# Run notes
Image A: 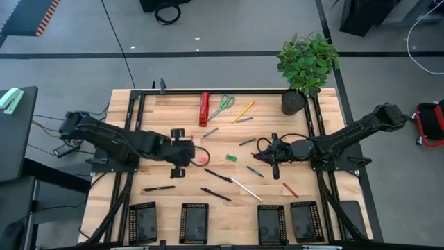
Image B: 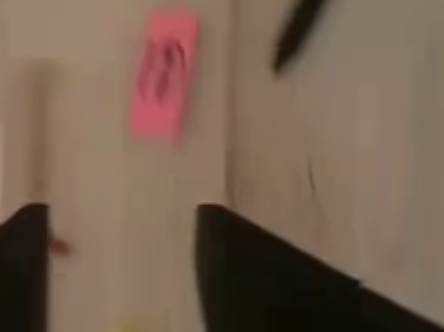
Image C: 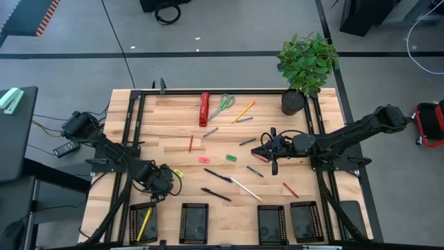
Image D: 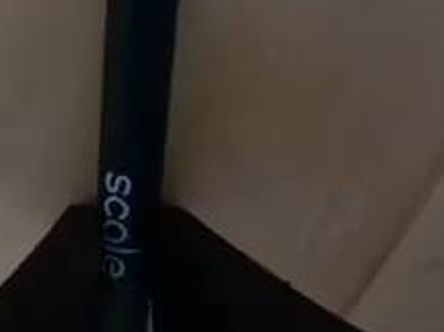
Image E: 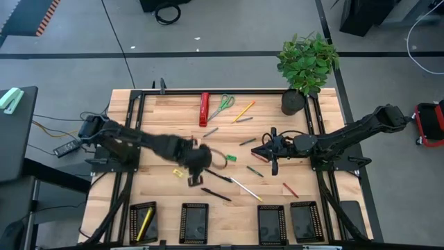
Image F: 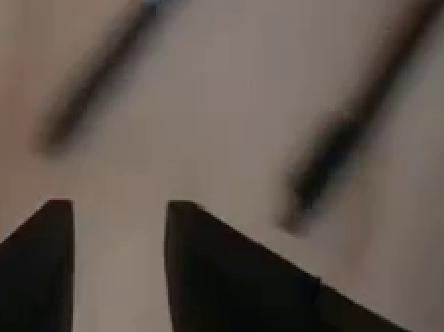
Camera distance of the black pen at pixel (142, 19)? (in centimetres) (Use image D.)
8.9 cm
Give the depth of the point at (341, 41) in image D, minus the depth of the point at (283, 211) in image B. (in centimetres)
-15.8 cm
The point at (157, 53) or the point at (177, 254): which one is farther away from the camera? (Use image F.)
the point at (157, 53)
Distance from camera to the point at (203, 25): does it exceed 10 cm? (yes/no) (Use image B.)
yes
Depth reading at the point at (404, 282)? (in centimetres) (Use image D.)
12.8 cm
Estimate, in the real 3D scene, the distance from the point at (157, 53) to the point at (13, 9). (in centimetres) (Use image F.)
5.3 cm
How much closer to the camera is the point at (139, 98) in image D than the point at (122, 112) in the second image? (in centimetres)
17.4 cm
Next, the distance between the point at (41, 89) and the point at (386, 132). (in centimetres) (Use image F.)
12.5 cm
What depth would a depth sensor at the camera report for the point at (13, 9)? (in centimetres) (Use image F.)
21.8 cm
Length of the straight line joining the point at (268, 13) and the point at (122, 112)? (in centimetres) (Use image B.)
6.9 cm
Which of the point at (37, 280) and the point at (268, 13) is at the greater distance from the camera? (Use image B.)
the point at (268, 13)
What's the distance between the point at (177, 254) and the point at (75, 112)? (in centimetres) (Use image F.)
13.7 cm
